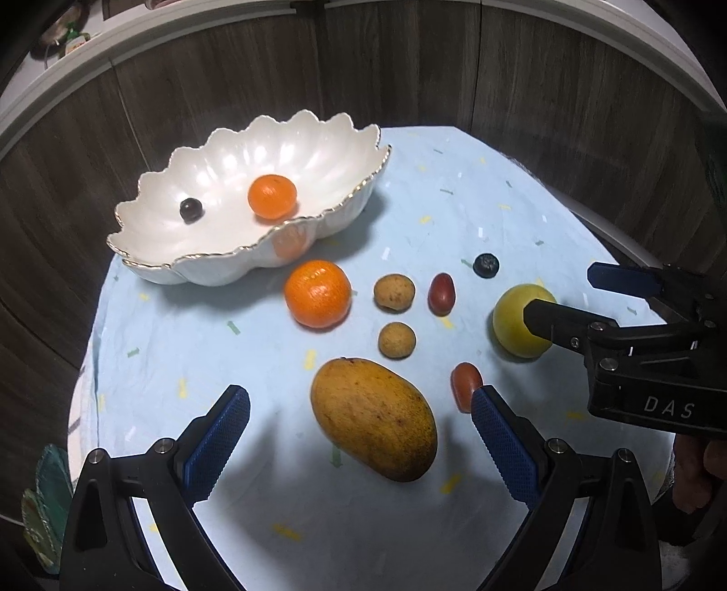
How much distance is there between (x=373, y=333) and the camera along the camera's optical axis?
18.6 cm

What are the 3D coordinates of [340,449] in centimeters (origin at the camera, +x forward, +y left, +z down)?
(14.3, 1.1, 7.8)

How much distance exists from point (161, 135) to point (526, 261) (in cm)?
57.6

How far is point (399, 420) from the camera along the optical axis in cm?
12.3

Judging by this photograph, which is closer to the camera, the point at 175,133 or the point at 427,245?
the point at 427,245

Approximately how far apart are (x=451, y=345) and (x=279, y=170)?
0.290 metres

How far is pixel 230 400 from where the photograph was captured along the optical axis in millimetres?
91

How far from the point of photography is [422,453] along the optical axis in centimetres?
11.7

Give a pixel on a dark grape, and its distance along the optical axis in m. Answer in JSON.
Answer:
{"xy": [191, 210], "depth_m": 0.253}

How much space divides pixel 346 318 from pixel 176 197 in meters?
0.264

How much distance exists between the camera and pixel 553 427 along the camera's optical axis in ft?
0.442

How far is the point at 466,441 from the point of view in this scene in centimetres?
13.9

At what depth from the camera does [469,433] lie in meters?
0.142

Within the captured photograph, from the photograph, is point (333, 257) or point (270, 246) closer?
point (270, 246)

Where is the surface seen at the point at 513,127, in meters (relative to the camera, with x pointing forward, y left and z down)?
(0.347, -0.265, -0.311)

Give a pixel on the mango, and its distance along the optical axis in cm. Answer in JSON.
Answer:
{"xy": [373, 416], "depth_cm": 12.3}

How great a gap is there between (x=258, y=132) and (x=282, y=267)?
228 millimetres

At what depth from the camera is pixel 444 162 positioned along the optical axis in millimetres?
320

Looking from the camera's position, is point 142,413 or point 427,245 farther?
point 427,245
